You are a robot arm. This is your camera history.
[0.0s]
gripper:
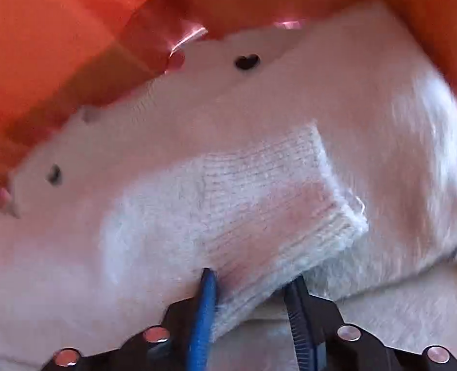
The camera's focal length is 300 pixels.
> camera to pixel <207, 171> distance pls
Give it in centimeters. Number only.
14.5
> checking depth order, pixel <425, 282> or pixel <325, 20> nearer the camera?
pixel <425, 282>
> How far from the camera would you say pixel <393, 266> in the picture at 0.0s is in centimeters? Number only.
10.4
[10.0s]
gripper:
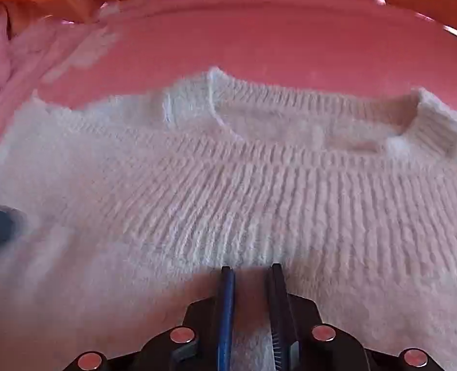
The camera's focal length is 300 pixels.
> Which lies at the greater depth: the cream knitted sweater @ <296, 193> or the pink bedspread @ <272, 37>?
pink bedspread
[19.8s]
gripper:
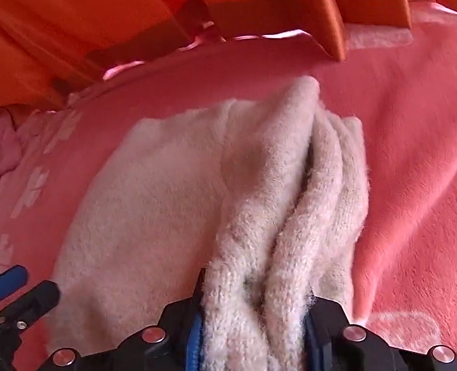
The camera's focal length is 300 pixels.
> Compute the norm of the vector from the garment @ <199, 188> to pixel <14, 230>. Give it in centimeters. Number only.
43.0
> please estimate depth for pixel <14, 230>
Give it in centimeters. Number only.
41.9
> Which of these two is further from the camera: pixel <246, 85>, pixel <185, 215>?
pixel <246, 85>
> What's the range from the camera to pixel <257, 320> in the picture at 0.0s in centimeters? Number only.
11.5
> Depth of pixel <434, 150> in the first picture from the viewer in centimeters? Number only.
10.8
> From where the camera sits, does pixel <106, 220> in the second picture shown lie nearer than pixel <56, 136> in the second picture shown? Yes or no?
Yes
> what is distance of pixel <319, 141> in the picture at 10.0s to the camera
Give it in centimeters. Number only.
15.0
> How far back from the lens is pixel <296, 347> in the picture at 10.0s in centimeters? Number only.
6.8
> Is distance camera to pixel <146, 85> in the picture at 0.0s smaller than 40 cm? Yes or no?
Yes
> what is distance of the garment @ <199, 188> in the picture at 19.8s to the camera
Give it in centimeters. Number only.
18.6
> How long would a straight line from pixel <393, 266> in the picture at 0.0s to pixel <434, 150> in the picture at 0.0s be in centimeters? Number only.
5.4
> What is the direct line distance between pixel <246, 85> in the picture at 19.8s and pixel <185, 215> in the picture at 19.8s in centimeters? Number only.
23.3
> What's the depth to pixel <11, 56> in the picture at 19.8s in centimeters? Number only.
43.6
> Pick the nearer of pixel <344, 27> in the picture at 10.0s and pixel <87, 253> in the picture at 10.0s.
pixel <87, 253> in the picture at 10.0s
